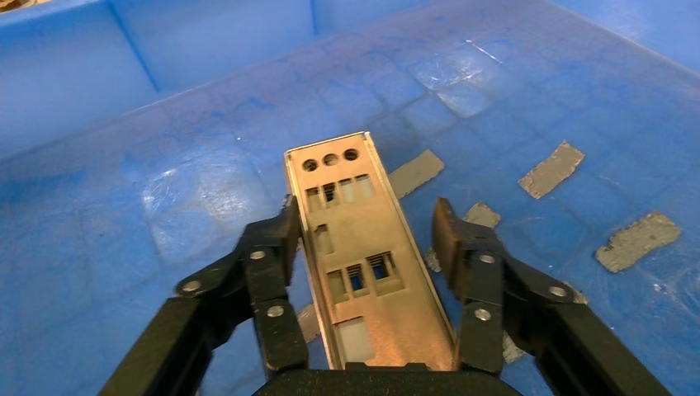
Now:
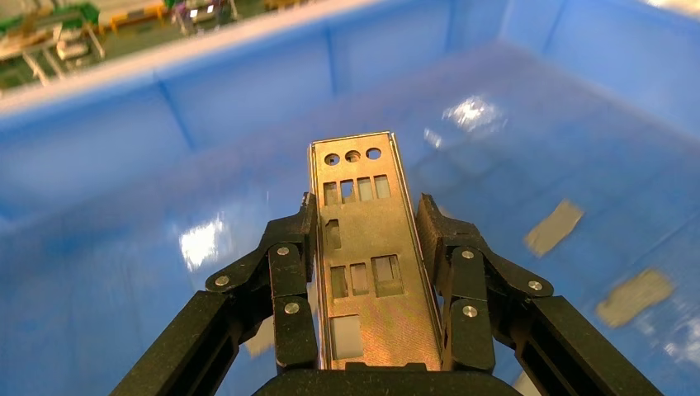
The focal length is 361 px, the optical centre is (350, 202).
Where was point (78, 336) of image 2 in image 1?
[22, 289]
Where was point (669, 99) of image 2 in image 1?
[680, 36]
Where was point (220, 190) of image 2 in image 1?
[187, 134]
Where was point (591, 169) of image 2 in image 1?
[593, 111]
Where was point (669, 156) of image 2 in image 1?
[677, 97]
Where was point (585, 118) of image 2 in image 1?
[587, 59]
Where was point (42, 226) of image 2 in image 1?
out of view
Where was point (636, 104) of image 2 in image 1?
[643, 44]
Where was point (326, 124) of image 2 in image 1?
[306, 66]
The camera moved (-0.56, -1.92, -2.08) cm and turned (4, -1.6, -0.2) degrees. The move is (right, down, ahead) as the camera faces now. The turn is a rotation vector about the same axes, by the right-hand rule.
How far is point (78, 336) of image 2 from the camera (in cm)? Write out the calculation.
In image 1: (22, 289)
Lens distortion: small
With the camera's turn undone = (22, 289) rotated by (-4, 1.6, 0.2) degrees = (34, 313)
Disparity in x = 34 - 78 = -44 px
Pixels from centre = 34 - 350 = -316 px
Depth = (focal length · move right - pixels from centre · move ahead) / disparity = (361 · (-0.56) - (-316) · (-2.08)) / (-44) = (-202.16 - 657.28) / (-44) = -859.44 / (-44) = 19.5 cm
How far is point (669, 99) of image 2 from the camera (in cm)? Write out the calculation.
In image 1: (680, 36)
Lens distortion: small
With the camera's turn undone = (680, 36) rotated by (-4, 1.6, 0.2) degrees = (689, 63)
Disparity in y = 63 - 99 = -36 px
Pixels from centre = 63 - 202 = -139 px
Depth = (focal length · move down - pixels from centre · move ahead) / disparity = (361 · (-1.92) - (-139) · (-2.08)) / (-36) = (-693.12 - 289.12) / (-36) = -982.24 / (-36) = 27.3 cm
